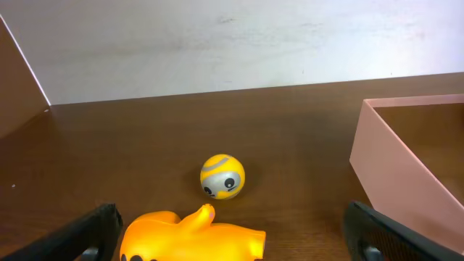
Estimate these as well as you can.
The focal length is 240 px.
Tell me how much farther the gripper must advance to line up with the orange animal toy at (192, 238).
Answer:
0.081m.
0.35m forward along the gripper axis — would that still leave it short of the yellow ball at (222, 176)?
Answer:
No.
Could you work out how far sideways the hand has to go to line up with the orange animal toy at (192, 238)?
Answer:
Left: 0.037m.
What is the lateral distance, with direction, from the gripper tips to the yellow ball at (222, 176)?
Answer:
Left: 0.012m.
